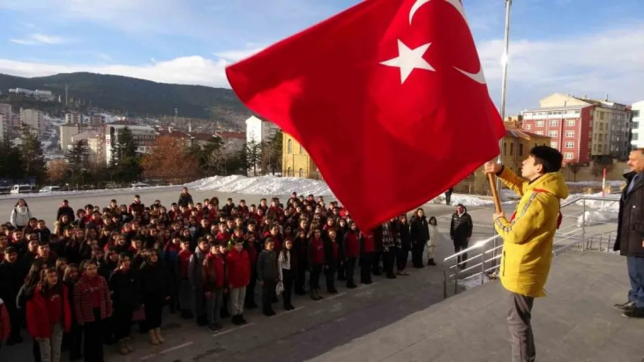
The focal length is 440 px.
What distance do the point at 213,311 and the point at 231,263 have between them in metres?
0.93

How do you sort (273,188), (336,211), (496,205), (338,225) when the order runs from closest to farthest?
1. (496,205)
2. (338,225)
3. (336,211)
4. (273,188)

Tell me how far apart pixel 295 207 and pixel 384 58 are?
1213cm

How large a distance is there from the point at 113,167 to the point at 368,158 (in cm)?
5184

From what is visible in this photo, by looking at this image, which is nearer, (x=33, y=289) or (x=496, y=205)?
(x=496, y=205)

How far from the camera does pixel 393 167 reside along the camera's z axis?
3.66 m

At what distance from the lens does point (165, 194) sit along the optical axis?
34.2 metres

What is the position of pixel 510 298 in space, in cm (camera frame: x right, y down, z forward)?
(153, 95, 359)

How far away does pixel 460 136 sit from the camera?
3664 mm

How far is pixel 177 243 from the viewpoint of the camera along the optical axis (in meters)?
9.09

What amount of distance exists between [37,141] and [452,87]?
6449cm

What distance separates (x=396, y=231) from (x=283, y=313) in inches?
174

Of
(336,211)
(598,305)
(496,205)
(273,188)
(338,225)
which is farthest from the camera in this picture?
(273,188)

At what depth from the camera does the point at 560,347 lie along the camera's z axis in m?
4.72

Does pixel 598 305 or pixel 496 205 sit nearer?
pixel 496 205

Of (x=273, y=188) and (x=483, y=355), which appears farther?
(x=273, y=188)

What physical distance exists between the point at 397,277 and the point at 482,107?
28.6 feet

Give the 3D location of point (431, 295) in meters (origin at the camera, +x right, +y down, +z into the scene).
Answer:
(2.54, 2.65, 10.30)

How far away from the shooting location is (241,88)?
3914mm

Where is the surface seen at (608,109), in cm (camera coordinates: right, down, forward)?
(4685, -1168, 7262)

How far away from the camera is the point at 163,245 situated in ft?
31.2

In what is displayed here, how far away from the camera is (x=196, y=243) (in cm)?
1113

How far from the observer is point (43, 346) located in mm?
6082
